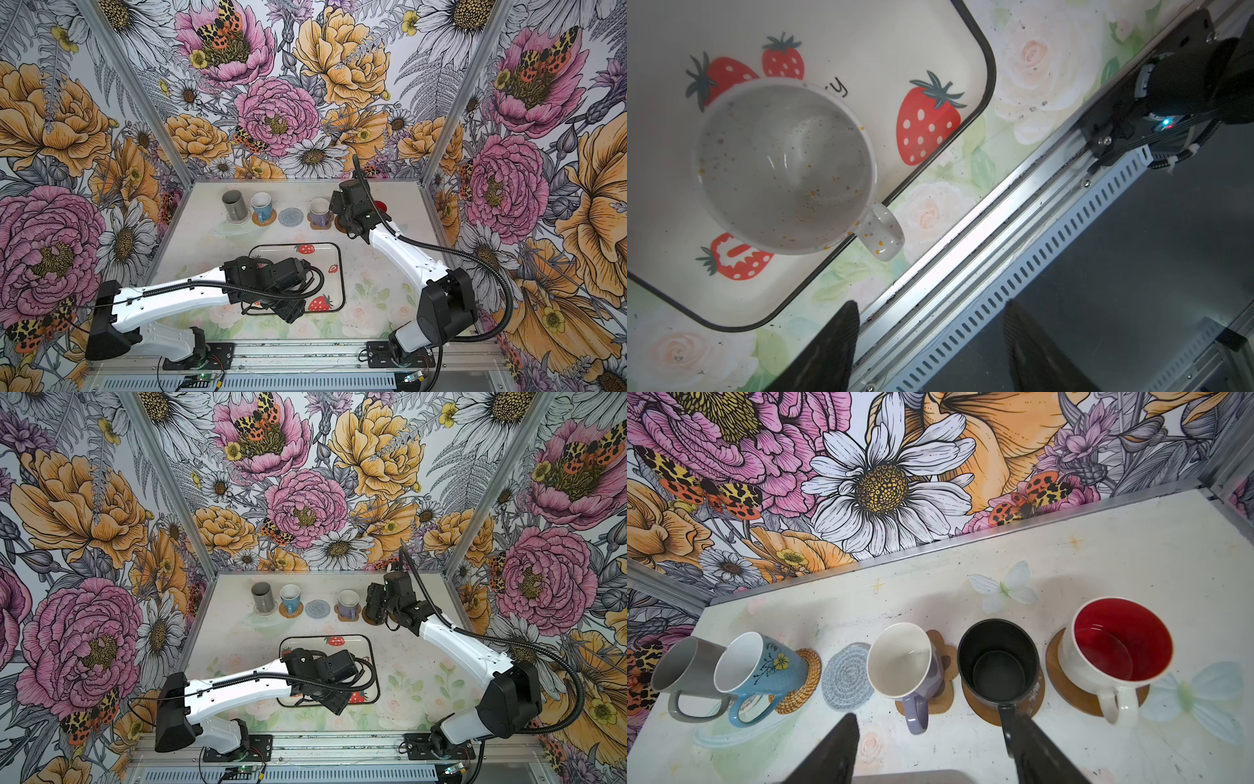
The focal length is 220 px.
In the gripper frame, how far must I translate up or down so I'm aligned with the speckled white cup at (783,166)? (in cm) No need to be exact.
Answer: 2 centimetres up
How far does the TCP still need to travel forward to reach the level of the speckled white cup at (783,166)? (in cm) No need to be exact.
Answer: 12 centimetres
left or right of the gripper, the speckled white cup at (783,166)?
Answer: left
